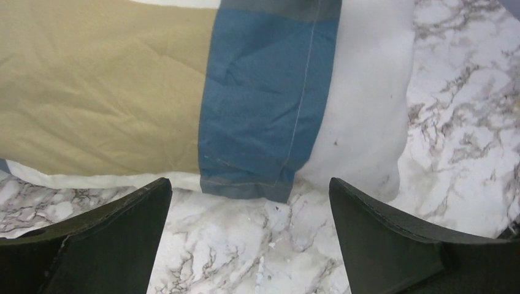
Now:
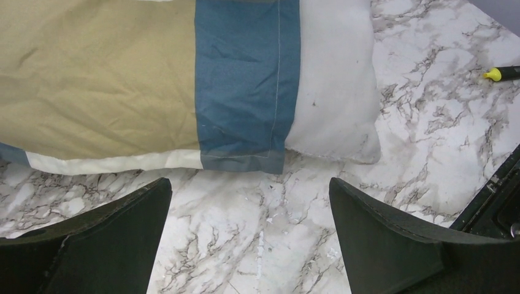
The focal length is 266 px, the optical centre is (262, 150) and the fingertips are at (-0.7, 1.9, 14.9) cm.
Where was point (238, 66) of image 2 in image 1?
[253, 96]
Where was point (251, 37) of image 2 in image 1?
[273, 63]
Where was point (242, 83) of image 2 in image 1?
[256, 116]
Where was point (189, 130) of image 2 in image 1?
[190, 159]
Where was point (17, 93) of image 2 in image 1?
out of view
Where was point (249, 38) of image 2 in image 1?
[271, 65]
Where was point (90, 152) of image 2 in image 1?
[76, 170]
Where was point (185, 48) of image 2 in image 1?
[194, 69]
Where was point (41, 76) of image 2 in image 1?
[19, 86]
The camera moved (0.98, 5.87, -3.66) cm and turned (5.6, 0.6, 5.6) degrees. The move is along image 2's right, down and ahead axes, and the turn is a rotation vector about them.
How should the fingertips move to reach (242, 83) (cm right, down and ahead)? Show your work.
Match in image 1: (256, 116)
Lens distortion: small
Without the rotation = (256, 116) rotated by (-5.6, -0.6, -5.6) degrees = (251, 143)
Shift in y = 143 - 83 = 60 px
Pixels from centre = 143 - 150 = -7 px
Depth = (focal length * move down - pixels from centre * move ahead) / shift = (266 * 5.87 - (-7) * (-3.66)) / 60 = (1561.42 - 25.62) / 60 = 1535.8 / 60 = 25.6 cm
Right of the camera = (x - centre x) * depth / focal length = (242 - 262) * 25.6 / 266 = -1.9 cm
Down from the camera = (y - centre y) * depth / focal length = (83 - 150) * 25.6 / 266 = -6.4 cm
Offset = (right, down, depth) - fingertips = (-1.9, -6.4, 25.6) - (-0.7, 1.9, 14.9) = (-1.2, -8.3, 10.7) cm
Between the fingers? no
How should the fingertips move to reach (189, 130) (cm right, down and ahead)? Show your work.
Match in image 1: (190, 159)
Lens distortion: small
Without the rotation = (190, 159) rotated by (-5.6, -0.6, -5.6) degrees = (189, 192)
Shift in y = 192 - 130 = 62 px
Pixels from centre = 192 - 150 = 42 px
Depth = (focal length * move down - pixels from centre * move ahead) / shift = (266 * 5.87 - 42 * (-3.66)) / 62 = (1561.42 - (-153.72)) / 62 = 1715.14 / 62 = 27.7 cm
Right of the camera = (x - centre x) * depth / focal length = (189 - 262) * 27.7 / 266 = -7.6 cm
Down from the camera = (y - centre y) * depth / focal length = (130 - 150) * 27.7 / 266 = -2.1 cm
Offset = (right, down, depth) - fingertips = (-7.6, -2.1, 27.7) - (-0.7, 1.9, 14.9) = (-6.9, -4.0, 12.8) cm
Between the fingers? no
